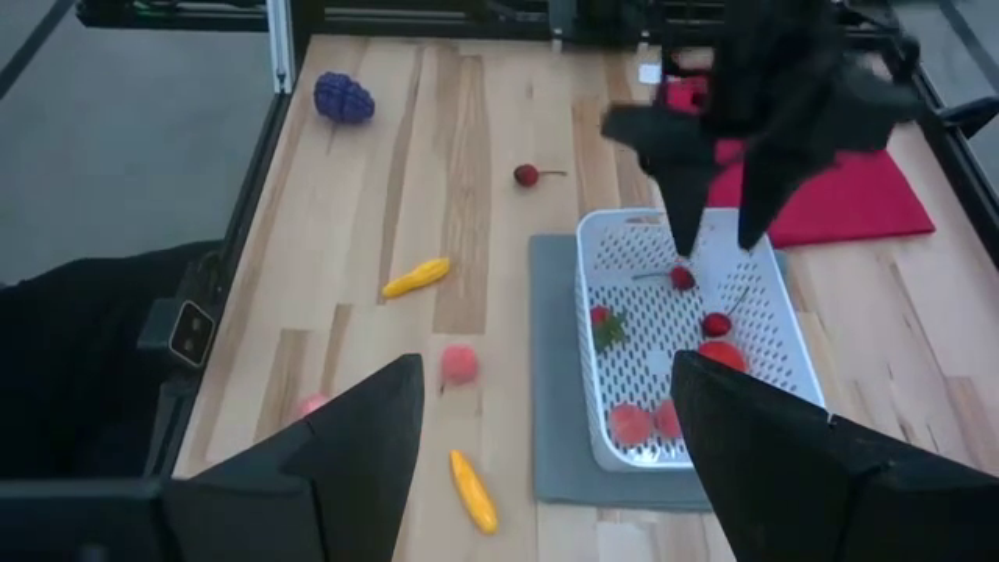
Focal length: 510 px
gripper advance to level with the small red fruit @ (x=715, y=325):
0.290 m.
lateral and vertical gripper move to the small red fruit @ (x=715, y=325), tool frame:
0.169 m right; 0.127 m down.
